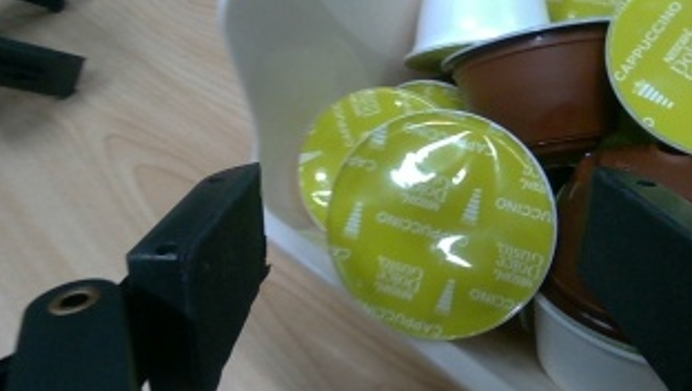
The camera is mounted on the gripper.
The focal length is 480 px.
Query: Give me the range from the camera to the white tray at (287, 52). Use mm. Format: JSON
Result: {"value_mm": 133}
Query: what's the real distance the surface at (147, 58) to the white tray at (287, 52)
Use mm. Format: JSON
Result: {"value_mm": 171}
Query: Which is further off, the surface at (147, 58) or the green-lidded capsule at (442, 221)? Format: JSON
Result: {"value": "surface at (147, 58)"}
Query: Give the 3D distance separating the green-lidded capsule at (442, 221) and the surface at (94, 145). Use mm. Format: JSON
Result: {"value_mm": 197}
Query: What's the distance from my viewpoint to the surface at (72, 118) in mm? Format: JSON
Result: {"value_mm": 252}
Query: Give me the depth of the surface at (657, 47). Use mm. Format: JSON
Result: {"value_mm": 103}
Query: which is nearer, the surface at (653, 163) or the surface at (94, 145)
Format: JSON
Result: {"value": "surface at (653, 163)"}
Query: Give me the depth of the surface at (453, 145). Use mm. Format: JSON
Result: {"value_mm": 109}
